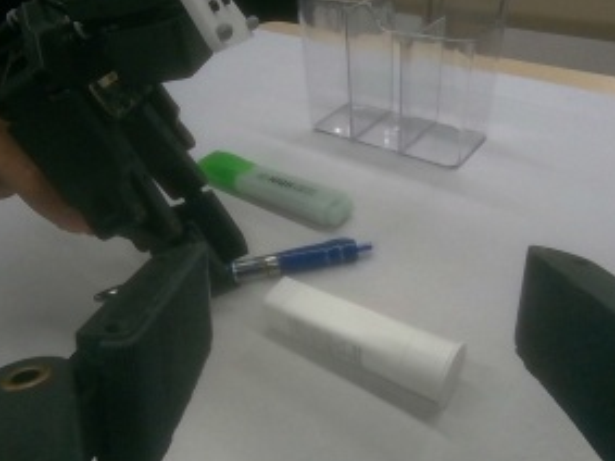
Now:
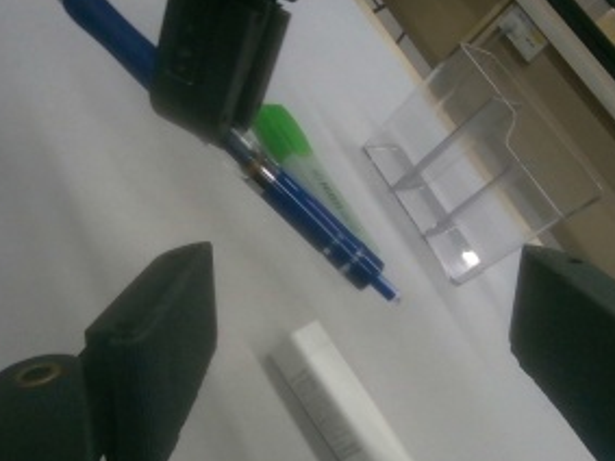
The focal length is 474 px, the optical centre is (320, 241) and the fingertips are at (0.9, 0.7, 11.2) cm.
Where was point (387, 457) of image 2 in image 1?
[386, 339]
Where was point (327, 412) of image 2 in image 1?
[324, 337]
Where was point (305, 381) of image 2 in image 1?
[295, 326]
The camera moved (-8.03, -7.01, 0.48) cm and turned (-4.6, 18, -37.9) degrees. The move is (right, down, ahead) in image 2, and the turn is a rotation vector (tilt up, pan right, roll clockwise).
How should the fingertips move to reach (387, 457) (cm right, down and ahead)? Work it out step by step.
Match in image 1: (386, 339)
Lens distortion: small
With the camera's turn undone = (386, 339) rotated by (4.6, -18, 37.9) degrees = (183, 276)
Shift in x = 183 - 387 = -204 px
Pixels from centre = 183 - 320 = -137 px
Depth = (focal length * move right - pixels from centre * move ahead) / shift = (474 * (-8.03) - (-137) * 0.48) / (-204) = (-3806.22 - (-65.76)) / (-204) = -3740.46 / (-204) = 18.3 cm
Right of the camera = (x - centre x) * depth / focal length = (387 - 320) * 18.3 / 474 = 2.6 cm
Down from the camera = (y - centre y) * depth / focal length = (457 - 241) * 18.3 / 474 = 8.3 cm
Offset = (right, down, depth) - fingertips = (2.6, 8.3, 18.3) - (0.9, 0.7, 11.2) = (1.7, 7.6, 7.1) cm
If I closed now, would that point be between the fingertips? no
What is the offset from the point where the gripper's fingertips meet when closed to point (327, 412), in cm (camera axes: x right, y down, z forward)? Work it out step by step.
Match in image 1: (324, 337)
Lens distortion: small
With the camera's turn undone = (324, 337) rotated by (4.6, -18, 37.9) degrees = (130, 237)
Shift in x = 130 - 327 = -197 px
Pixels from centre = 130 - 320 = -190 px
Depth = (focal length * move right - pixels from centre * move ahead) / shift = (474 * (-8.03) - (-190) * 0.48) / (-197) = (-3806.22 - (-91.2)) / (-197) = -3715.02 / (-197) = 18.9 cm
Right of the camera = (x - centre x) * depth / focal length = (327 - 320) * 18.9 / 474 = 0.3 cm
Down from the camera = (y - centre y) * depth / focal length = (412 - 241) * 18.9 / 474 = 6.8 cm
Offset = (right, down, depth) - fingertips = (0.3, 6.8, 18.9) - (0.9, 0.7, 11.2) = (-0.6, 6.1, 7.7) cm
If I closed now, would that point be between the fingertips? no
